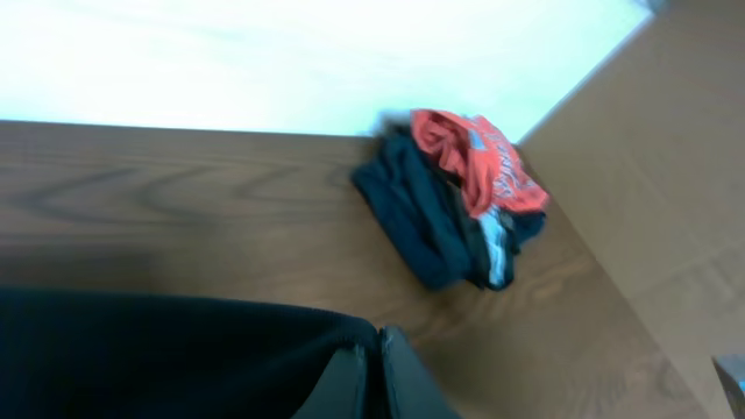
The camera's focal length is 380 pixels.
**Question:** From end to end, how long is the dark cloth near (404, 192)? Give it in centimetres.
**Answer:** 21.6 cm

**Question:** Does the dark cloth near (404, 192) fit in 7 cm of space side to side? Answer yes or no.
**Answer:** no

